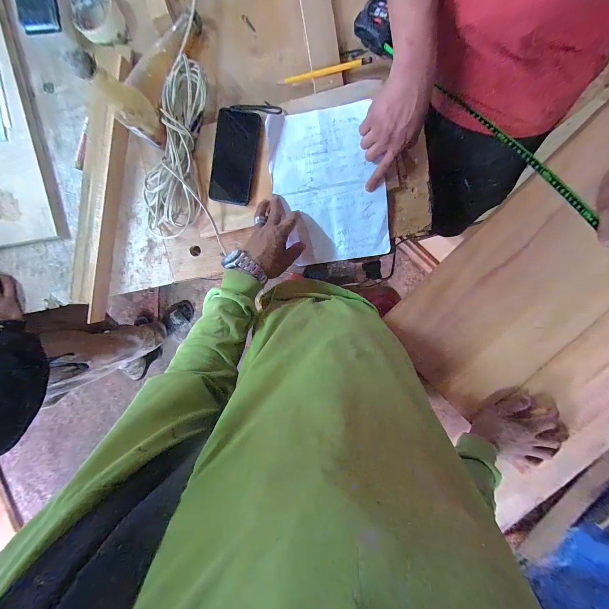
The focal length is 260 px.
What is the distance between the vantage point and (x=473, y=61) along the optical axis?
1.386ft

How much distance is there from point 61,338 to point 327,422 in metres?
0.74

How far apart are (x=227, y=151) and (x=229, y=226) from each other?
5.43 inches

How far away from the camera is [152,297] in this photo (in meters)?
1.35

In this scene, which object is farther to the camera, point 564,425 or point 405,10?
point 564,425

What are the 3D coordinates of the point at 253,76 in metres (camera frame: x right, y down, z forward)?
(-0.101, -0.446, 0.509)

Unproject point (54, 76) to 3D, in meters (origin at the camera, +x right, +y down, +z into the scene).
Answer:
(-0.498, -0.453, 0.517)

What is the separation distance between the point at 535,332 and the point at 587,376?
0.435 feet

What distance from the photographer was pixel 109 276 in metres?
0.54

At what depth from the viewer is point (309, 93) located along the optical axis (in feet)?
1.63

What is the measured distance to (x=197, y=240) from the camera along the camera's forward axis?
1.761 feet

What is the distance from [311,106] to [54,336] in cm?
75.5

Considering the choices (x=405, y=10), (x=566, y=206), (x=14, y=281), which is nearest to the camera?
(x=405, y=10)

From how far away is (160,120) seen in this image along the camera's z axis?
0.46m

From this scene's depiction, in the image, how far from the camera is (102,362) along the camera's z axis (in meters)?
0.79

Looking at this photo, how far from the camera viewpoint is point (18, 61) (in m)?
0.51

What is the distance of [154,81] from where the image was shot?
48.0cm

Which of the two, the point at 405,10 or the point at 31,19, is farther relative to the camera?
the point at 31,19

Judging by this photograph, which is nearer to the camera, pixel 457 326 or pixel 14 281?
pixel 457 326

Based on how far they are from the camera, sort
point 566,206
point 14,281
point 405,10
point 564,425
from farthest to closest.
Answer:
point 14,281 → point 564,425 → point 566,206 → point 405,10

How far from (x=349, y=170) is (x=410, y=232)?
17.1 centimetres

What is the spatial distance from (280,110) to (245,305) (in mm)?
379

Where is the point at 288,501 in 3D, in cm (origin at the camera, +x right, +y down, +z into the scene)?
(-0.8, 9.9, 13.0)
